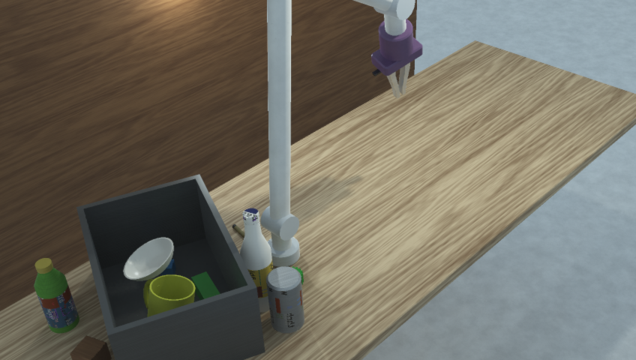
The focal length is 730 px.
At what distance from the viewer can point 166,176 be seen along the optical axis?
2020mm

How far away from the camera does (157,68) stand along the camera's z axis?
1.852 meters

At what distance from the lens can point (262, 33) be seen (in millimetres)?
2063

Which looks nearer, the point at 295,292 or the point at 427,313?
the point at 295,292

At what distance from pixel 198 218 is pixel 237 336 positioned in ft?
1.209

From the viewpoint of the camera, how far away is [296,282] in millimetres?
1347

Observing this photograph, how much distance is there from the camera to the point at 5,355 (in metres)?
1.393

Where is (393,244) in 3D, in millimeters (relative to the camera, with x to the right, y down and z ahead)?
(167, 142, 1604)

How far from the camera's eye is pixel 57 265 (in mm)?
1871

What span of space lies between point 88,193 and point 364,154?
71.6 centimetres

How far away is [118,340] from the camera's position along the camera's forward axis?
1.212m

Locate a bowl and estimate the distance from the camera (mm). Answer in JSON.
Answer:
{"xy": [149, 259], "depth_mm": 1414}

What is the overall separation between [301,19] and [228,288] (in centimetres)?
96.4

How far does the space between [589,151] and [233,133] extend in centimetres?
98.6

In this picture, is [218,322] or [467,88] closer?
[218,322]

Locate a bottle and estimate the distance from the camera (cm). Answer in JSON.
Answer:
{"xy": [55, 297], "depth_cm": 138.0}

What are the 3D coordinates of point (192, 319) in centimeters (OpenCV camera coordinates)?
(-21.7, 24.0, 125.2)

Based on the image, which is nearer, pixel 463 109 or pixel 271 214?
pixel 271 214

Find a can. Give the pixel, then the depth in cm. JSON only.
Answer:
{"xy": [285, 299], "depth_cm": 134.8}

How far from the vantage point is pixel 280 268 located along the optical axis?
4.520 feet
